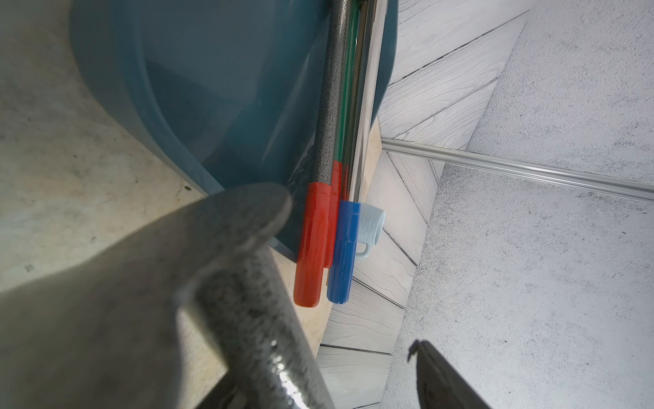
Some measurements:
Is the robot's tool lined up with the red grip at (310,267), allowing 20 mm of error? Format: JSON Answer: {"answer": false}
